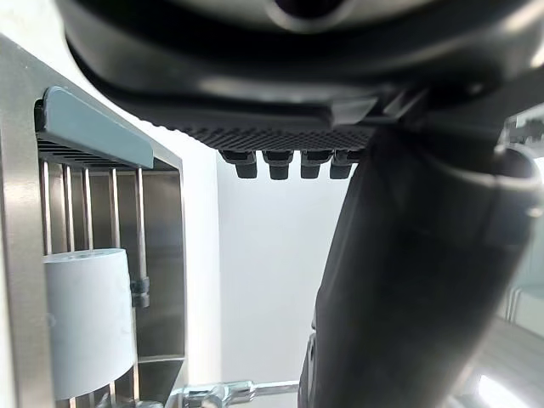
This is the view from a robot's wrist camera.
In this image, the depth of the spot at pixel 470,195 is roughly 2 inches.
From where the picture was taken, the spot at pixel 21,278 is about 5 inches away.
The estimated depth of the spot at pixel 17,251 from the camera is 5 inches.
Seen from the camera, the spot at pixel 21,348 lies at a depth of 5 inches.
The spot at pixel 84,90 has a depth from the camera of 8 inches.
